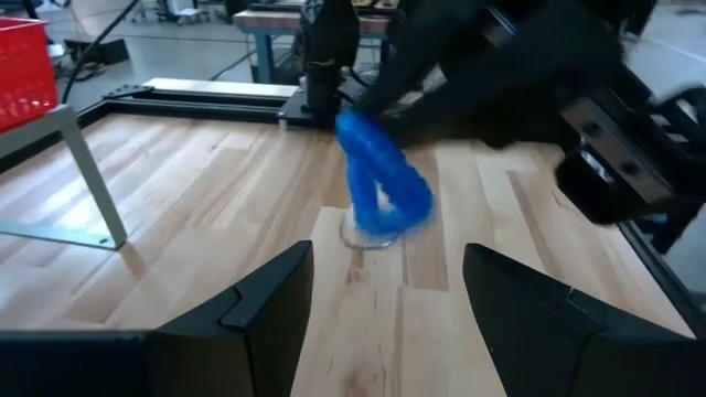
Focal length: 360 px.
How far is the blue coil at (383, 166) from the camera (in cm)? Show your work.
Physical size ≈ 3.0 cm
Endpoints: (374, 122), (399, 234)
Size in pixels = √((399 − 374)² + (234 − 122)²) = 115 px
Distance = focal length × physical size ÷ size in pixels = 360 × 3.0 ÷ 115 = 9.4 cm
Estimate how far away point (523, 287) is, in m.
0.075
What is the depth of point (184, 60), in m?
3.352
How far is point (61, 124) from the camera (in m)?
0.263
